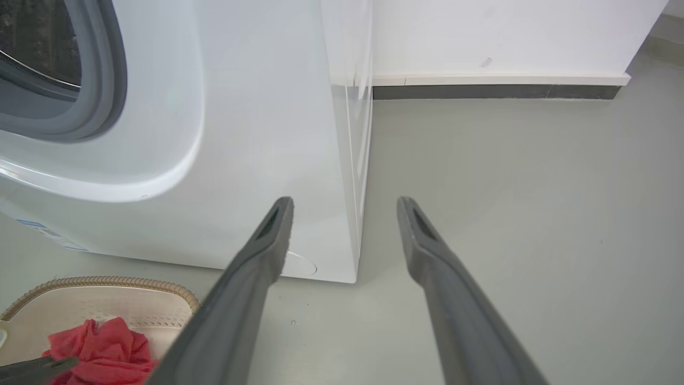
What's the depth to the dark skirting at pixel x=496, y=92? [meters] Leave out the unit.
0.75

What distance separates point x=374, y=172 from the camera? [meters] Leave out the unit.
0.63

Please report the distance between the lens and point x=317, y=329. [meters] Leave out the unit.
0.42

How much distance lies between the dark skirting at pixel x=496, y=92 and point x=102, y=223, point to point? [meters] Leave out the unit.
0.94

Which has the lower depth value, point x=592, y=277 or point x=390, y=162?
point x=592, y=277

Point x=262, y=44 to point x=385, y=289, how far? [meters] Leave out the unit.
0.41

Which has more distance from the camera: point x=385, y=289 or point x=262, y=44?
point x=385, y=289

